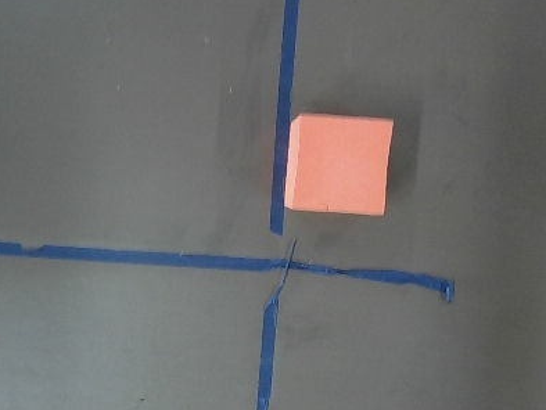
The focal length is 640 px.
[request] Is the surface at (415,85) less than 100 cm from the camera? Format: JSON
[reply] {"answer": true}
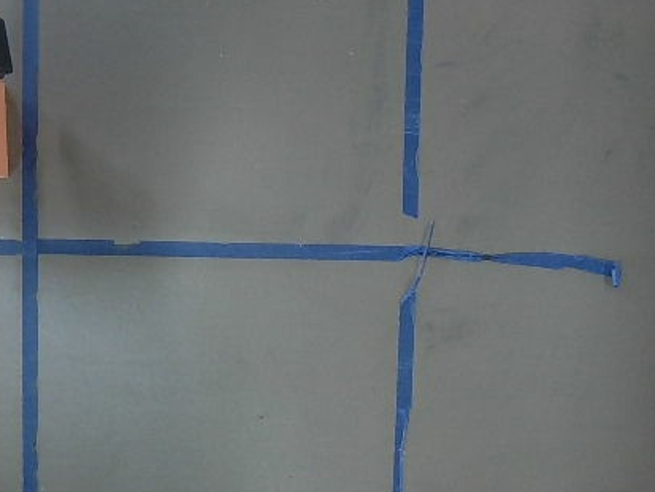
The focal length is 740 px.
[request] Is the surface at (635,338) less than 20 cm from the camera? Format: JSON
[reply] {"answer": false}
